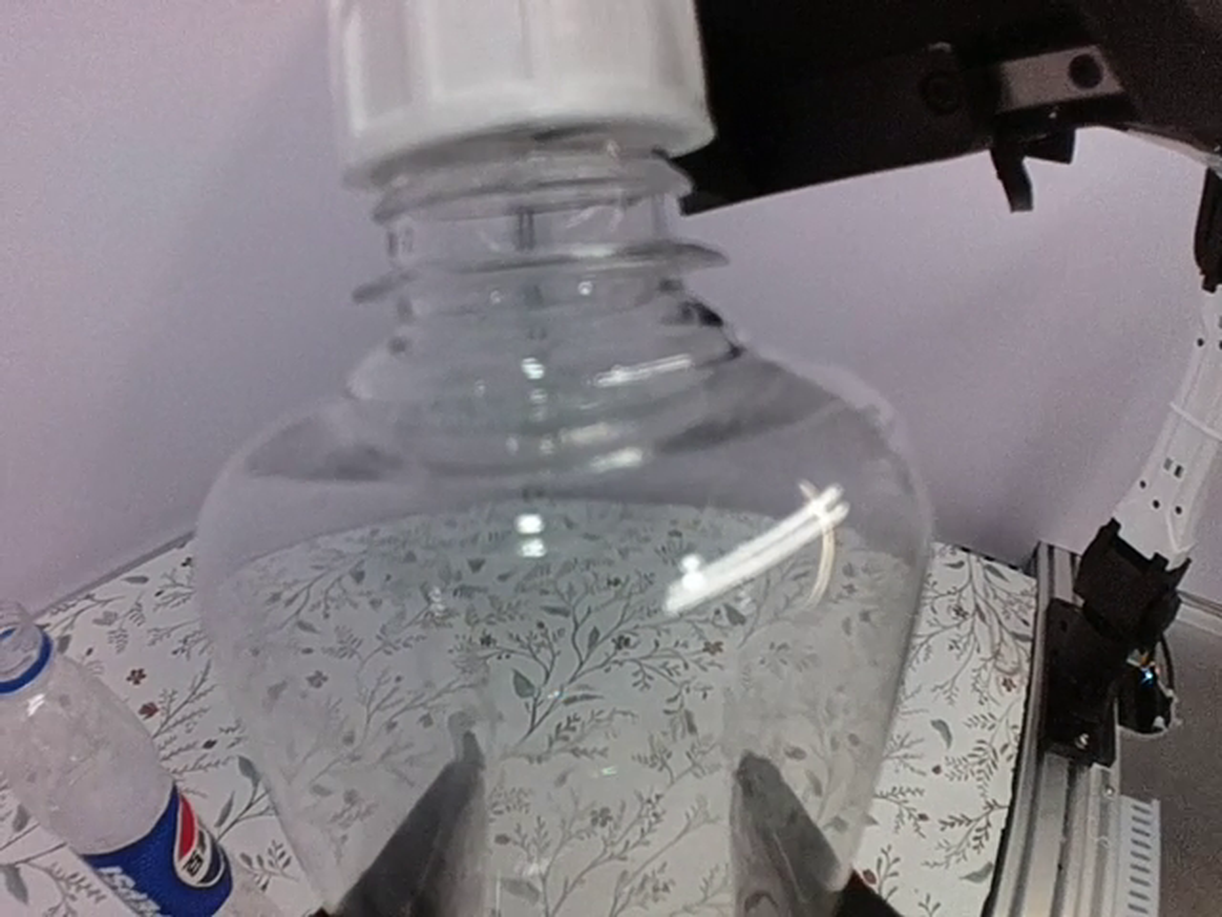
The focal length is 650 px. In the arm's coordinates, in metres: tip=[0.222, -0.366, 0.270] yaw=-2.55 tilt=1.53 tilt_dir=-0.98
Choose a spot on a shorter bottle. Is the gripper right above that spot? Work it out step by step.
Shorter bottle: at (79, 755)
Going straight down, the gripper lands: below the image
Offset right in the image ≈ -0.168 m
Offset up in the image ≈ 0.026 m
Image right, in the arm's axes = (cos(yaw), sin(yaw)) = (cos(-2.55), sin(-2.55)) = (-0.830, -0.558)
Image up, in the arm's axes = (-sin(yaw), cos(yaw)) = (0.558, -0.830)
Move = offset right × image right + offset up × image up = -0.168 × (-0.830, -0.558) + 0.026 × (0.558, -0.830) = (0.154, 0.072) m
Target = tip + move = (0.222, -0.366) + (0.154, 0.072) = (0.376, -0.294) m
Distance to move = √(0.154² + 0.072²) = 0.170 m
Lined up (within 0.02 m)? 0.170 ≥ 0.02, so no
